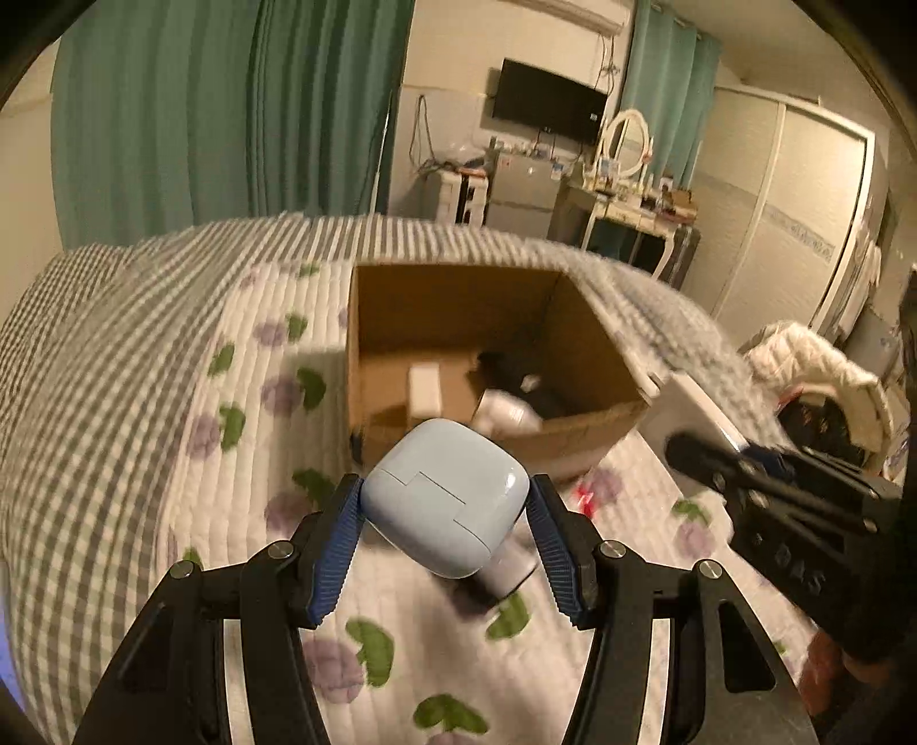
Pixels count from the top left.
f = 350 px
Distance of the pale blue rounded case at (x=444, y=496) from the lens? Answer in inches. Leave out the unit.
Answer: 4.0
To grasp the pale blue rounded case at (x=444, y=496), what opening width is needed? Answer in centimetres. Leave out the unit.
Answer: 4.6
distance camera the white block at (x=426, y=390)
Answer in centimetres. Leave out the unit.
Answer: 28.7
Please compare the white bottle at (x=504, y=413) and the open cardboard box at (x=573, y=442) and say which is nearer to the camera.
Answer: open cardboard box
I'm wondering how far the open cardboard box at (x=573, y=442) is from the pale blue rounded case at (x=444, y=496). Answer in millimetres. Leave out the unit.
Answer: 156
